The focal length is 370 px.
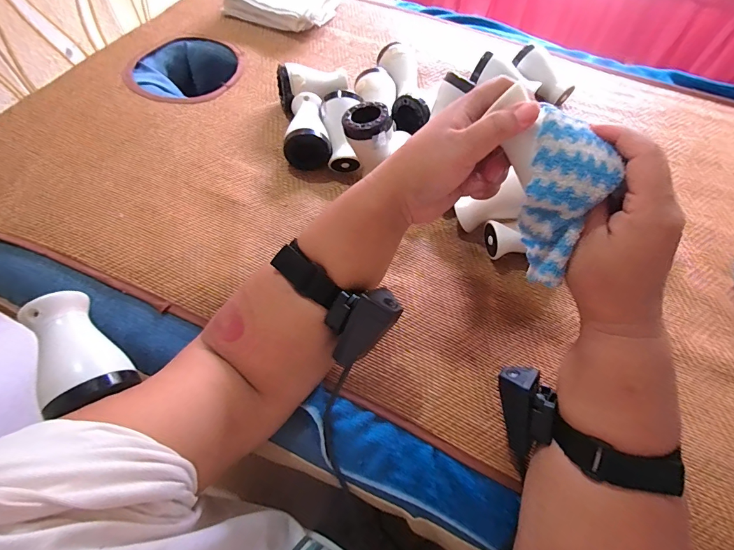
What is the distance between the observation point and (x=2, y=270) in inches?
16.24

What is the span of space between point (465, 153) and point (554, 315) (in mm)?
228

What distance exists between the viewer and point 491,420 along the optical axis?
348 mm

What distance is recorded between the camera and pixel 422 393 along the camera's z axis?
354 mm

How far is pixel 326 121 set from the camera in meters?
0.492

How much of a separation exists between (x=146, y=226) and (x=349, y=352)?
0.288 metres

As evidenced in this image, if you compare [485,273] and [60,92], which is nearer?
[485,273]

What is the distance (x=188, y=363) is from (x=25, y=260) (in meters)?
0.255

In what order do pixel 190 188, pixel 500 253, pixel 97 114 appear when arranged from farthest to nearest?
pixel 97 114
pixel 190 188
pixel 500 253

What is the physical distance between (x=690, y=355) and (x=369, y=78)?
0.503 meters

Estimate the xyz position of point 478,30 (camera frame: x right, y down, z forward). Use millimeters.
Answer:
(199, -437, 655)

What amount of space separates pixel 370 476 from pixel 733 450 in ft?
1.076

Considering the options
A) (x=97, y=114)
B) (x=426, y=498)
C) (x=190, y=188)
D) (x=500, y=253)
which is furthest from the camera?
(x=97, y=114)

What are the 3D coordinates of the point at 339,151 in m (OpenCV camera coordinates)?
(-0.035, -0.160, 0.480)

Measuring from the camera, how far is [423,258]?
0.417 meters

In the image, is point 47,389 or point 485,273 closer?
point 47,389

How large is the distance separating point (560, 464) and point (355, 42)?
65.9 centimetres

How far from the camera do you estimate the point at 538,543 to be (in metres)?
0.289

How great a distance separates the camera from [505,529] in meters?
0.326

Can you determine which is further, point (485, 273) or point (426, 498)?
point (485, 273)

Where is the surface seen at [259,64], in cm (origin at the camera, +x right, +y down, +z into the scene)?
(-16.8, -33.0, 58.2)

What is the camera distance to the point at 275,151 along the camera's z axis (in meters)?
0.502

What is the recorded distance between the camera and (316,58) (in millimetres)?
607
